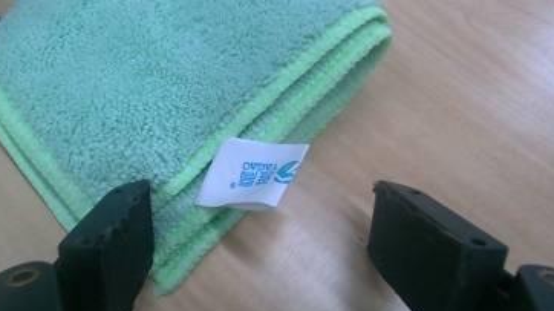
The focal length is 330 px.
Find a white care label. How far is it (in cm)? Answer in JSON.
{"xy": [253, 169], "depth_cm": 8.2}
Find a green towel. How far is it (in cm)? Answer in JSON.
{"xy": [115, 86], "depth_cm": 10.0}
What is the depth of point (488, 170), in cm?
11.4
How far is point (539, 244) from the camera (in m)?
0.103
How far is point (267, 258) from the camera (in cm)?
10.5
